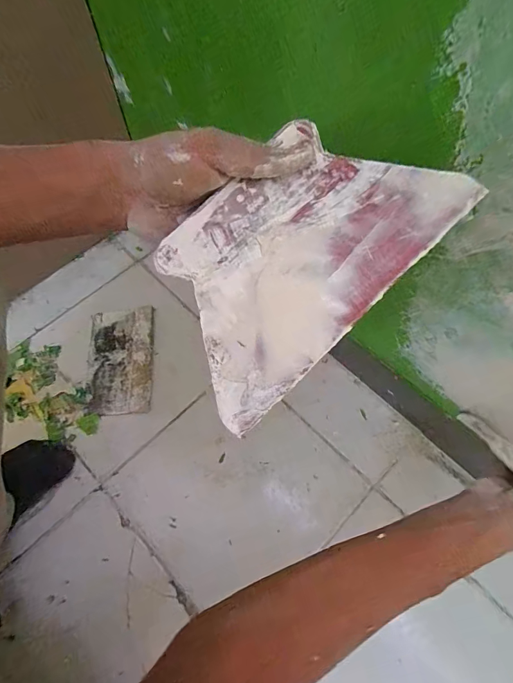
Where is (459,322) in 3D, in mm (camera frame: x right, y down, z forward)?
(216, -20, 405)

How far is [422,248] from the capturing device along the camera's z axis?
0.247 meters

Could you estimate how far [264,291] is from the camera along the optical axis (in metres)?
0.249

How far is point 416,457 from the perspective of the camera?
1.972 feet

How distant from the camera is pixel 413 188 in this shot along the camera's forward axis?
25.4 cm

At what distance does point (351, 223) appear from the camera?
0.254 meters

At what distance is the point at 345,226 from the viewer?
0.834ft

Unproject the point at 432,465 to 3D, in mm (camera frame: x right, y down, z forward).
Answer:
(275, 193, 591)

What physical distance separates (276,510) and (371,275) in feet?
1.461

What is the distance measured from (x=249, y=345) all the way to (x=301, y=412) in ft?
1.349

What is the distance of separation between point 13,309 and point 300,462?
59.4 centimetres

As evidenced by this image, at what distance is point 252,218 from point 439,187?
12.4cm

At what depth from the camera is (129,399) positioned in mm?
634

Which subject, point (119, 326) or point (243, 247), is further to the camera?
point (119, 326)

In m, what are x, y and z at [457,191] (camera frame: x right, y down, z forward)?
(0.131, -0.098, 0.250)

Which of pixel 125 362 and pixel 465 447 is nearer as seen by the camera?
pixel 465 447

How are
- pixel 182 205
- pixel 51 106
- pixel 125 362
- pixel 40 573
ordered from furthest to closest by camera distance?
pixel 125 362
pixel 40 573
pixel 51 106
pixel 182 205

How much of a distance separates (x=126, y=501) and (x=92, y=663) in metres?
0.192

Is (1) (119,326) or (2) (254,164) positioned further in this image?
(1) (119,326)

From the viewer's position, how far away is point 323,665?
0.305m

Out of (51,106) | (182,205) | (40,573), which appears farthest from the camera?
(40,573)

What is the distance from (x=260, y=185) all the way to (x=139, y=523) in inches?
20.18

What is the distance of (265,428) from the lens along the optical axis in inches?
24.54
